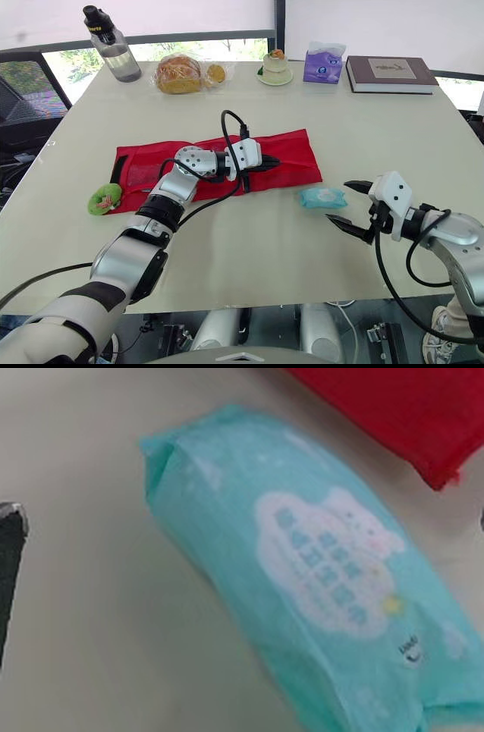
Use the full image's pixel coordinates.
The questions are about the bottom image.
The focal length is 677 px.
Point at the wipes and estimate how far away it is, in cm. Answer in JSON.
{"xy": [323, 574], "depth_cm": 14.9}
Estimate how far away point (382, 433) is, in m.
0.191
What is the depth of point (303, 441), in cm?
17.5
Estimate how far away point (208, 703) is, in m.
0.149
